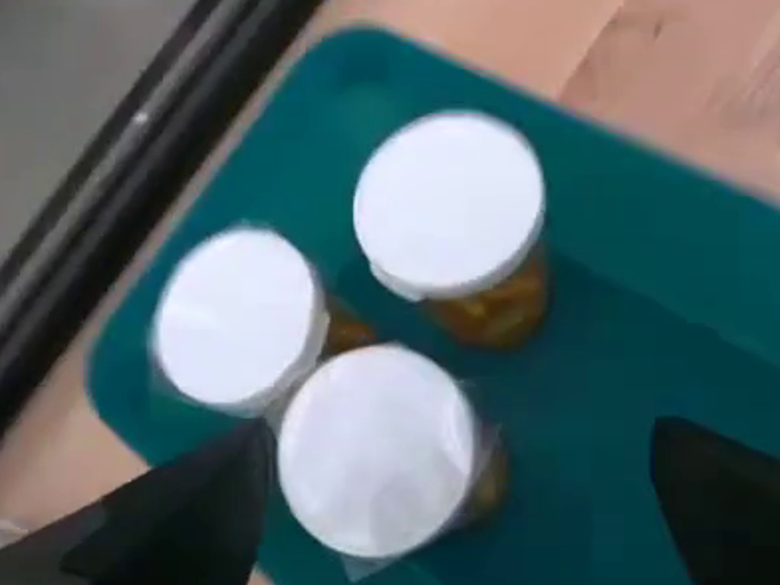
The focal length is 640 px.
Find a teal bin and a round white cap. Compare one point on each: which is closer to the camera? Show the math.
Teal bin: pixel (739, 322), depth ≈ 17.5 cm
Round white cap: pixel (239, 320), depth ≈ 15.3 cm
Compare the depths: 15.3 < 17.5
Answer: round white cap
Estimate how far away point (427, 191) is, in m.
0.147
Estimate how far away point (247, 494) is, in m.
0.094
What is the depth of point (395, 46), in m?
0.166
